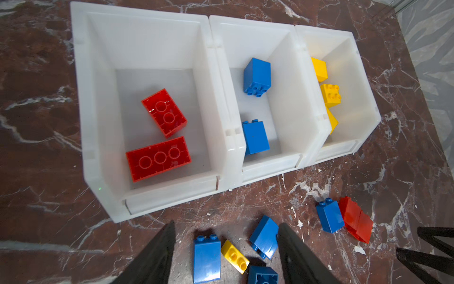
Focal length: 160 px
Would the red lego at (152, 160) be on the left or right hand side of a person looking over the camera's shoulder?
left
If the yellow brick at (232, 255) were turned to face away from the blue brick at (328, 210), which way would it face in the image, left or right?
left
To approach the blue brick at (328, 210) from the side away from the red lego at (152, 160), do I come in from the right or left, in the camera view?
right
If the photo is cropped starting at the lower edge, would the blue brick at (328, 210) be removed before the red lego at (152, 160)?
yes
